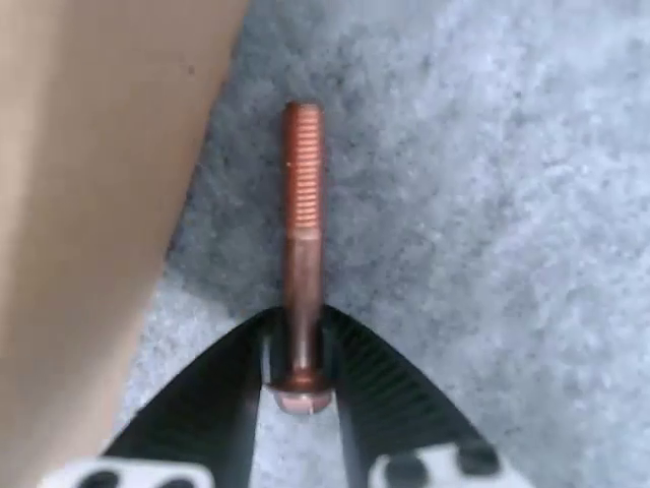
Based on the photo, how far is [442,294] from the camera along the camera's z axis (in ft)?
0.39

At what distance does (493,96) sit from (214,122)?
0.06 meters

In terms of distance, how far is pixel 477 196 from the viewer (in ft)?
0.36

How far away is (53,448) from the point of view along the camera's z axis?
9.5cm

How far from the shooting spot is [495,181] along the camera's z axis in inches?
4.29

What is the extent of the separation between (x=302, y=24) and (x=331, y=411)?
10.1 centimetres

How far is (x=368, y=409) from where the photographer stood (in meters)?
0.09

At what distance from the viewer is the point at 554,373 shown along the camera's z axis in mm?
126

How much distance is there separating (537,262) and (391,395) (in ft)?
0.17

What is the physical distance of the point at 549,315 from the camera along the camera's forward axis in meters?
0.12

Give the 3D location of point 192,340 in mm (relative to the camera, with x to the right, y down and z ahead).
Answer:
(-36, 26, 127)

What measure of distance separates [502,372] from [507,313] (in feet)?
0.06

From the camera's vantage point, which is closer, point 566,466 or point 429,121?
point 429,121

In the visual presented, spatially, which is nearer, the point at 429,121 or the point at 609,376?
the point at 429,121

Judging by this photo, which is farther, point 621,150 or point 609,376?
point 609,376

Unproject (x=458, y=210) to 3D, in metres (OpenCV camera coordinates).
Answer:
(0.033, -0.008, 0.112)

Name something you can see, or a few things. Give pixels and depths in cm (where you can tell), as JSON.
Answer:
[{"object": "cardboard box", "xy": [91, 203]}, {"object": "copper bolt", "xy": [303, 224], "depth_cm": 10.2}]

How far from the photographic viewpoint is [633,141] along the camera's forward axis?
0.10 meters
